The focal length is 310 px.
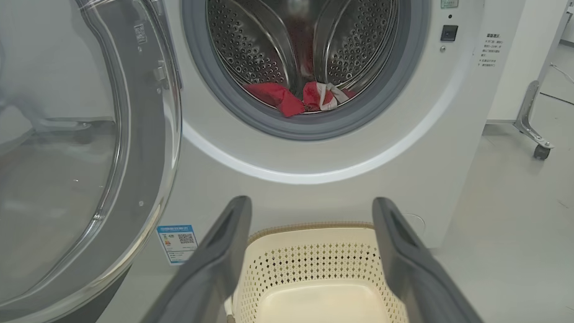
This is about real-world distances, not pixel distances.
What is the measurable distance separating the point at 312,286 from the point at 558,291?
19.54 inches

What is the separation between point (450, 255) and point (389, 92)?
1.383 ft

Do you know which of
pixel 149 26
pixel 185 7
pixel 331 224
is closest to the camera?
pixel 149 26

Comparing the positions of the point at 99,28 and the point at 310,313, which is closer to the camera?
the point at 99,28

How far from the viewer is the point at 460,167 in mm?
489

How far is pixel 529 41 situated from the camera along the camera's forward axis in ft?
2.892

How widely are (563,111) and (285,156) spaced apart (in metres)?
1.509

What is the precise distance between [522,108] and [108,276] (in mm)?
1305

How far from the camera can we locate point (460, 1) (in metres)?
0.361

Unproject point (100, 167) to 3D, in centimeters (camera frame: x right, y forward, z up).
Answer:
(-17.6, 30.1, -0.6)

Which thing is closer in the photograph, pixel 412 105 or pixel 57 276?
pixel 57 276

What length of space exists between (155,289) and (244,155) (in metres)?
0.324

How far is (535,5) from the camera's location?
81.4cm

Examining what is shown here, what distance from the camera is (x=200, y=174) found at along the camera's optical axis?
0.491 metres

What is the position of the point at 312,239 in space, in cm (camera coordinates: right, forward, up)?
(4.7, 53.8, -14.1)

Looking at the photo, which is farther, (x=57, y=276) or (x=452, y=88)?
(x=452, y=88)

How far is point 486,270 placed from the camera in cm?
59.1

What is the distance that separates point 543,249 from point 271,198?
0.644 m

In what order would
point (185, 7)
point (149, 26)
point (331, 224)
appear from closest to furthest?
point (149, 26) → point (185, 7) → point (331, 224)

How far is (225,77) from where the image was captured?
43.1cm

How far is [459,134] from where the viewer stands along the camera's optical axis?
17.80 inches

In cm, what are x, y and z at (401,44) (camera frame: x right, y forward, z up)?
(16.1, 40.6, 16.4)

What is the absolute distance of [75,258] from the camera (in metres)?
0.269
